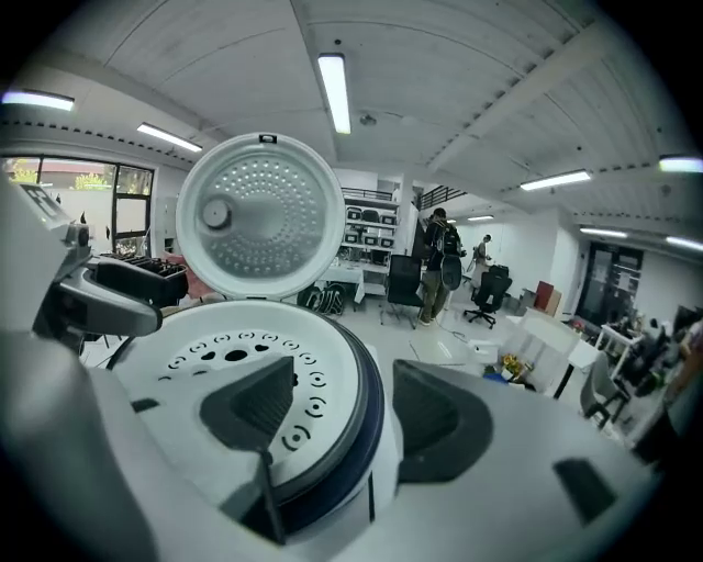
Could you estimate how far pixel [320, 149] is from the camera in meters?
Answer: 2.705 metres
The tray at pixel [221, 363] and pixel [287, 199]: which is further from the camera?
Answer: pixel [287, 199]
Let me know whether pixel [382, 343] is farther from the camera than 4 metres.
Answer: no
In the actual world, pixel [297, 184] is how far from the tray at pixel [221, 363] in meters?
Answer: 0.258 metres
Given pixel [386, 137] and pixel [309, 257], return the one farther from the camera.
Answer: pixel [386, 137]
